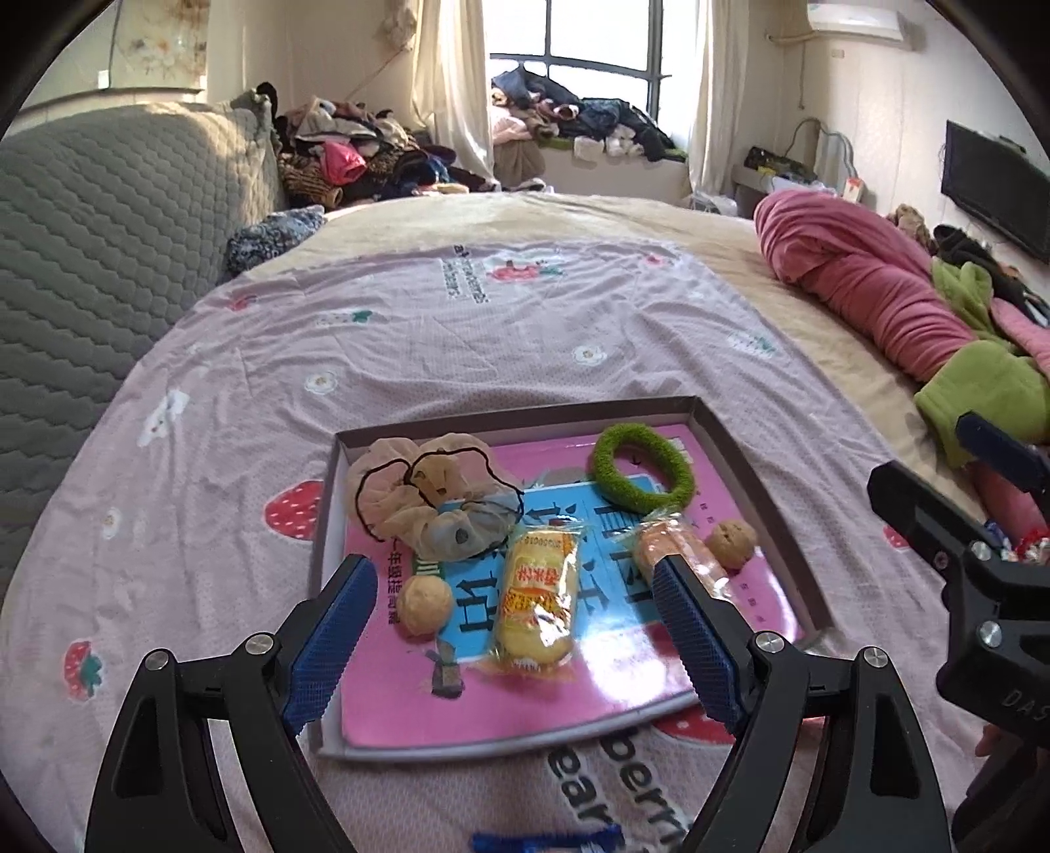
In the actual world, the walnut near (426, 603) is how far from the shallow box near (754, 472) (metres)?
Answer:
Roughly 0.246m
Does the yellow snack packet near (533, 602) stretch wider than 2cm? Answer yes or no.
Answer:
Yes
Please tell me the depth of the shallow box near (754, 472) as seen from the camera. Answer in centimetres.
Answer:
Roughly 27.0cm
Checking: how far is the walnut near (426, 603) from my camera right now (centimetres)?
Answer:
Roughly 20.3cm
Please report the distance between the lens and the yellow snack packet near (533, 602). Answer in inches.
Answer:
Roughly 8.0in
